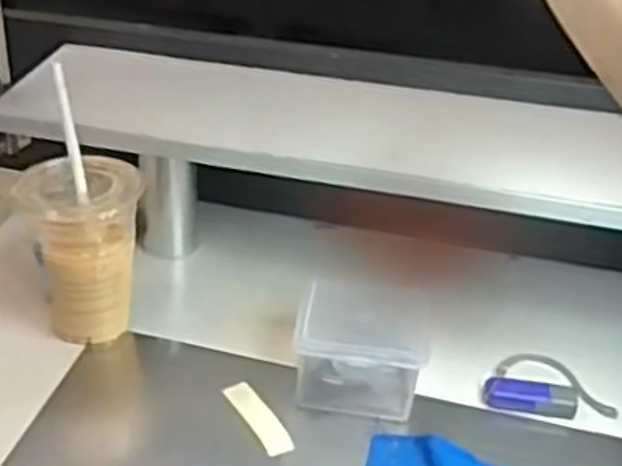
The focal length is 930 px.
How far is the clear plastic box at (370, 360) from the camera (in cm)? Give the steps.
Edge pixels: (362, 283), (362, 419)
True size ≈ 9.7 cm
Size in pixels = 419 − 283 = 136 px
Depth = focal length × true size / size in pixels = 930 × 9.7 / 136 = 66.3 cm
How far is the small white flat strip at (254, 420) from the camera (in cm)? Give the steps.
Edge pixels: (234, 384), (286, 455)
True size ≈ 6.1 cm
Size in pixels = √((286 − 234)² + (455 − 384)²) = 88 px
Depth = focal length × true size / size in pixels = 930 × 6.1 / 88 = 64.5 cm
